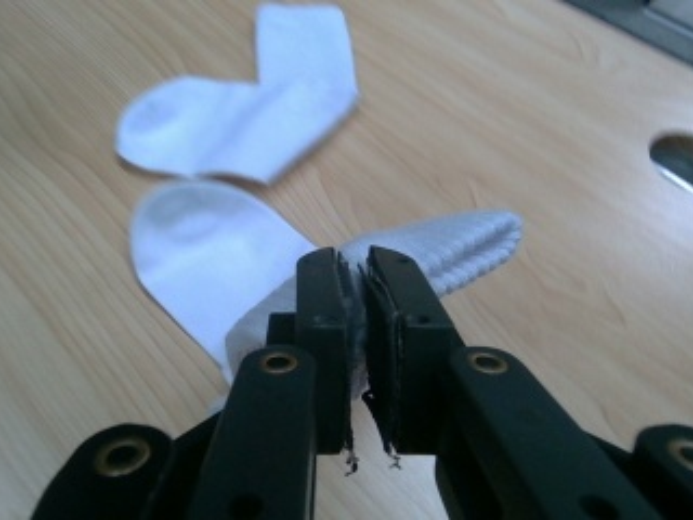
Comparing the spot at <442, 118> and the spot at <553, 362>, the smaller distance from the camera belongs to the spot at <553, 362>.
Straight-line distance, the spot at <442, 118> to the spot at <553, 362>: 7 in.
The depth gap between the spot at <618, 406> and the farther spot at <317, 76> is 4 in.
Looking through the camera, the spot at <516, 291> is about 11 in away.
